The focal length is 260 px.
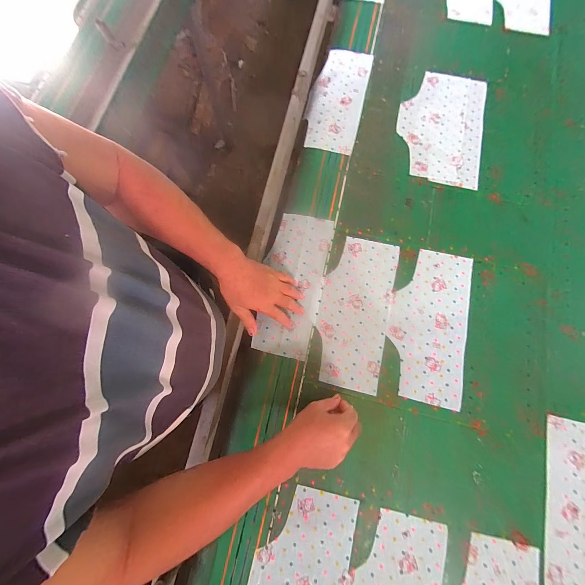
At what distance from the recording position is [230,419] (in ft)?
1.712

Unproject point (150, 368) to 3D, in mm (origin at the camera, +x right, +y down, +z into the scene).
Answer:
(-170, 90, 306)

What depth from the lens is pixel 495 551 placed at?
18.15 inches

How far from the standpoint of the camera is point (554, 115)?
2.253 feet

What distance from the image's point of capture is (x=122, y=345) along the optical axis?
0.901ft

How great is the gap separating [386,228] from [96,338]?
573 mm

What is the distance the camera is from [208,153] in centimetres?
158.1

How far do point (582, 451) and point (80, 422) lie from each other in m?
0.819

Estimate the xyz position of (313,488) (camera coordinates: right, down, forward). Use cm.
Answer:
(3.9, 36.9, 48.3)

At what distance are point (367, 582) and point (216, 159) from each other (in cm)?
189.5

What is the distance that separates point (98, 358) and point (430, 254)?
24.67 inches

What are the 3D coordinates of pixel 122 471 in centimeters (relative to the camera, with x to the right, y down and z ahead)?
(-34.4, 36.3, 51.9)

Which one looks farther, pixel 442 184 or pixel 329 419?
pixel 442 184

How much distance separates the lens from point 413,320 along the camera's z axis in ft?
1.814

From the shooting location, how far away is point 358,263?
58.3 centimetres

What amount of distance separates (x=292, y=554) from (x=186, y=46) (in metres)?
2.310

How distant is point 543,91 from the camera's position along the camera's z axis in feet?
2.342

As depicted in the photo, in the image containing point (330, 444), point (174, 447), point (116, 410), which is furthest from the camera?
point (174, 447)

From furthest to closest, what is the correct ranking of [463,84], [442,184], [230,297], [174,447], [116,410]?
[463,84] → [442,184] → [174,447] → [230,297] → [116,410]

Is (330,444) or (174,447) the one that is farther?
(174,447)

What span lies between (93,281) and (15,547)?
20.7 cm

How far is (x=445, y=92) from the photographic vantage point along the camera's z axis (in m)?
0.691
